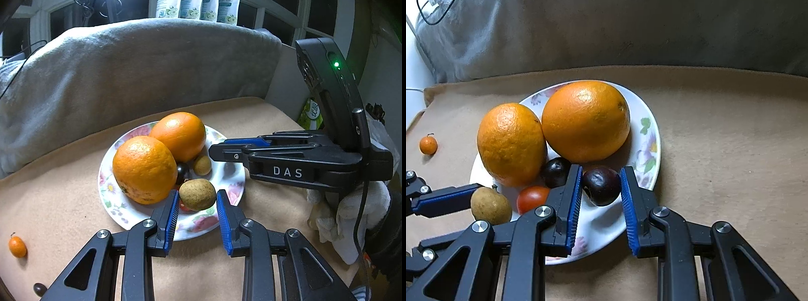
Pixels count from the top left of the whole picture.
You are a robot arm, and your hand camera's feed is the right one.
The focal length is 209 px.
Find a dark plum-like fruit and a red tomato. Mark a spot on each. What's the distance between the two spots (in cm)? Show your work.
Dark plum-like fruit: at (600, 185), depth: about 11.0 cm
Red tomato: at (531, 198), depth: about 14.1 cm
Difference across the image: about 5.5 cm
Depth difference = 14.1 - 11.0 = 3.1 cm
Distance = sqrt(difference across the image^2 + depth difference^2) = sqrt(5.5^2 + 3.1^2) = 6.3 cm
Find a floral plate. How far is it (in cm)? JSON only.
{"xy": [648, 135], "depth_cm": 15.3}
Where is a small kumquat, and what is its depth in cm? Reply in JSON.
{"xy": [428, 145], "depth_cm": 27.3}
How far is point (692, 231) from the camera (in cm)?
6.9
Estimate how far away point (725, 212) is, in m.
0.118
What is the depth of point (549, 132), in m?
0.150
